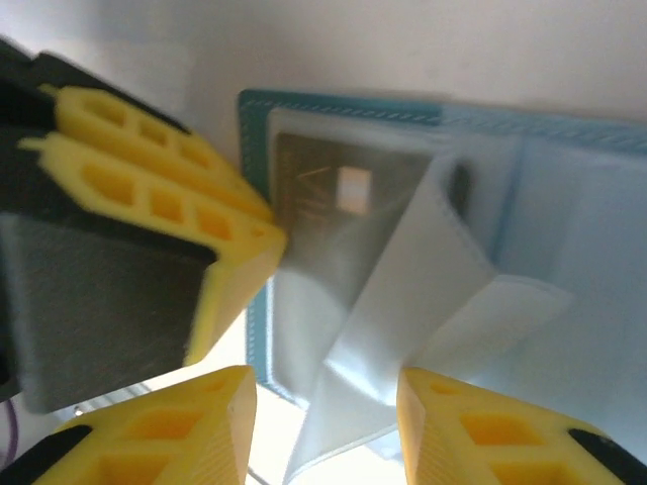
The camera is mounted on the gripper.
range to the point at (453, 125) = 3 in.
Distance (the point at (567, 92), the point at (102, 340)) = 4 in.
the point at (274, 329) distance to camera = 6 in.
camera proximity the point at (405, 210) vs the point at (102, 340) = The point at (102, 340).
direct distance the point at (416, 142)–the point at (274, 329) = 3 in.
